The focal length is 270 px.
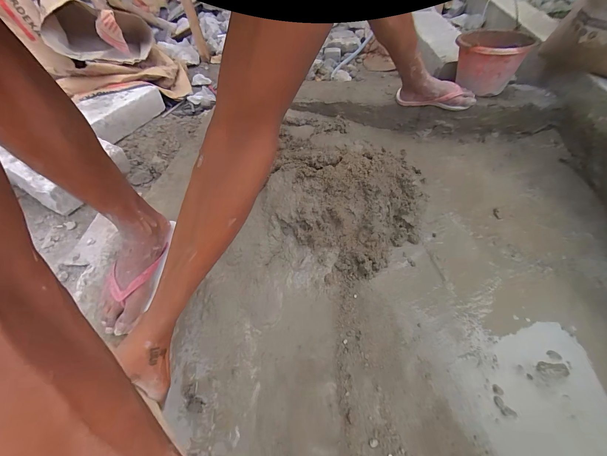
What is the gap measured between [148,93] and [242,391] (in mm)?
1125

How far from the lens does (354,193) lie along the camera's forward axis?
0.670 meters

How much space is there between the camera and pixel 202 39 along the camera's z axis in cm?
137.4

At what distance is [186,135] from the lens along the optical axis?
38.29 inches

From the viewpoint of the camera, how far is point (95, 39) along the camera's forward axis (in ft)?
3.546

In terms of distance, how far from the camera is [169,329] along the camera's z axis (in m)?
0.346

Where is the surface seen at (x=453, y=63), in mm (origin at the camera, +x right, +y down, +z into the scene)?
(544, -599, 977)

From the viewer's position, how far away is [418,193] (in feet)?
2.369

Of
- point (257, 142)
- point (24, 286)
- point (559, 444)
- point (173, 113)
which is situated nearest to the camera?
point (24, 286)

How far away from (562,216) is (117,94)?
1.553 m

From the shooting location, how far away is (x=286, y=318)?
58.3 centimetres

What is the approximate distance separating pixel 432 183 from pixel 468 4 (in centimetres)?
151.6

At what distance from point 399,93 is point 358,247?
0.591 m

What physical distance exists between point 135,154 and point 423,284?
1022 mm

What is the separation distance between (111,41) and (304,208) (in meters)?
1.121

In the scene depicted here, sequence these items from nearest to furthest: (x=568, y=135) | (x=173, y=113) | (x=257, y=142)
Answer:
1. (x=257, y=142)
2. (x=568, y=135)
3. (x=173, y=113)

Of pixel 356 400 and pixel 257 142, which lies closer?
pixel 257 142

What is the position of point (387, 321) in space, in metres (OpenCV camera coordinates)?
(0.181, 0.201, 0.578)

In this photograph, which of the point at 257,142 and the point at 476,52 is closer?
the point at 257,142

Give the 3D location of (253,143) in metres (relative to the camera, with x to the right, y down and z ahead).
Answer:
(-0.045, -0.077, 0.242)

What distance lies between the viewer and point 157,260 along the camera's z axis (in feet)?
1.707

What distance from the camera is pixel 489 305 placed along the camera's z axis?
576 mm

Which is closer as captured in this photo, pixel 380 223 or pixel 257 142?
pixel 257 142
